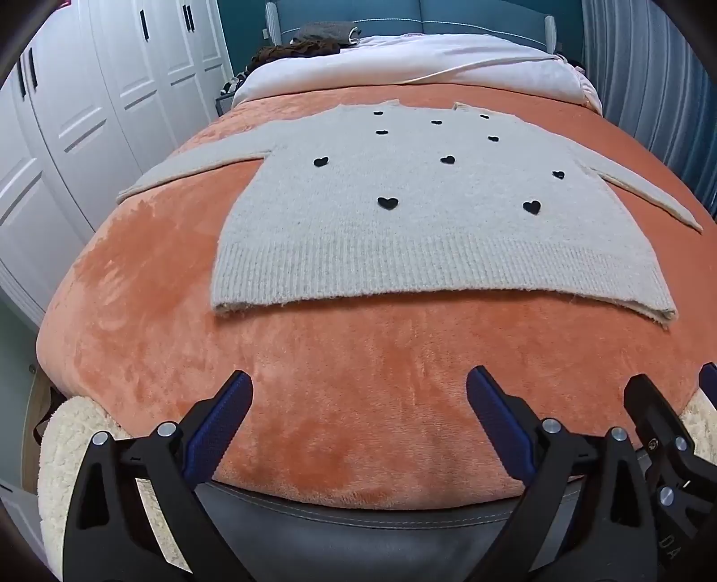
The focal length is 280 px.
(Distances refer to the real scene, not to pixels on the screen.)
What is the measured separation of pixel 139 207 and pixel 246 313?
1.334 ft

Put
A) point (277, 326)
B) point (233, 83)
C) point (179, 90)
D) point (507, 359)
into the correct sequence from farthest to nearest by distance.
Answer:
point (233, 83) > point (179, 90) > point (277, 326) > point (507, 359)

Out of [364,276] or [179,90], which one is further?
[179,90]

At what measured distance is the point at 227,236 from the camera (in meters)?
0.274

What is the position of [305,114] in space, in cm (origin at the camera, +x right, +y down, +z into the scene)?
(-13.3, -45.2, 58.3)

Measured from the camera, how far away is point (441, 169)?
0.325 m

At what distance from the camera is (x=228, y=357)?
0.186m

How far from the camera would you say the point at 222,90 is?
4.926ft

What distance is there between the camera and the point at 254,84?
836mm

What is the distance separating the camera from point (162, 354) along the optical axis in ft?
0.624

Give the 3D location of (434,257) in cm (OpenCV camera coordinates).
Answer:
(6.4, -3.0, 22.6)

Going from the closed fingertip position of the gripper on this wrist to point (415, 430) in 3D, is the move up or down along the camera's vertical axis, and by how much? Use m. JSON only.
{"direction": "down", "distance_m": 0.047}

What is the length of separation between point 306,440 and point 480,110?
2.332 ft

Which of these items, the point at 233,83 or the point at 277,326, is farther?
the point at 233,83

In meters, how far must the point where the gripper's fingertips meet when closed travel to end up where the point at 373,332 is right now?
0.061

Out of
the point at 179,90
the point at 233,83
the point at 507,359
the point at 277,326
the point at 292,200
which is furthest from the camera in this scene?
the point at 233,83

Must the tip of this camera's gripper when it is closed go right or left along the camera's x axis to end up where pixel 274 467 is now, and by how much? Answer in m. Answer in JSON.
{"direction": "left", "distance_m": 0.051}

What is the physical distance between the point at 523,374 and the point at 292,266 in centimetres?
20.1

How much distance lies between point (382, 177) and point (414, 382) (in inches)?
9.80

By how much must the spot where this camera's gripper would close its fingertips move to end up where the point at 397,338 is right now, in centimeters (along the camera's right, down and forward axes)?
(2.7, -0.4, 5.5)

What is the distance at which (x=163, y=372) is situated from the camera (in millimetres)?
179

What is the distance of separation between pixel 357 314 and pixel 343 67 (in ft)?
3.398

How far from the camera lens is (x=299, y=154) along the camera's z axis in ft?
1.282

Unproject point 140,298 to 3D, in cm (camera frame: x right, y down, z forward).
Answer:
(-23.8, 0.6, 23.3)

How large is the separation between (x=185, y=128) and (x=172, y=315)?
1793 millimetres

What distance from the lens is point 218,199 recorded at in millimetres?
335

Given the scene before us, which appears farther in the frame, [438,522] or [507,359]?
[507,359]
